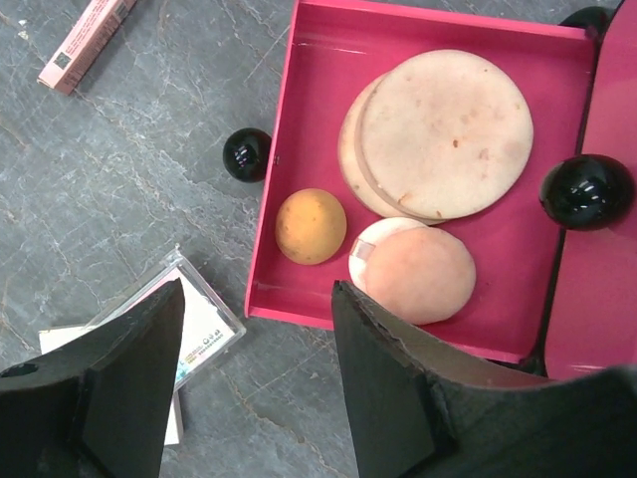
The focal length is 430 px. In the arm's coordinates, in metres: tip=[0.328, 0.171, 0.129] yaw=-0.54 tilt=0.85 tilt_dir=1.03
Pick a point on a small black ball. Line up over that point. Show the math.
Small black ball: at (587, 191)
Going straight down, the gripper lands at: (258, 268)
Gap right in the picture ≈ 0.125 m
Gap up in the picture ≈ 0.035 m
Picture right, in the arm's axes = (cos(yaw), sin(yaw)) = (cos(-0.54), sin(-0.54)) = (0.858, -0.514)
Picture up, in the arm's axes = (-sin(yaw), cos(yaw)) = (0.514, 0.858)
Move = gap right · picture right + gap up · picture up = 0.125 · (0.858, -0.514) + 0.035 · (0.514, 0.858) = (0.125, -0.034) m
Goal = tip + move = (0.328, 0.171) + (0.125, -0.034) = (0.453, 0.137) m
Length of the move = √(0.125² + (-0.034)²) = 0.130 m
Lined up before moving (within 0.02 m)? 0.130 ≥ 0.02, so no
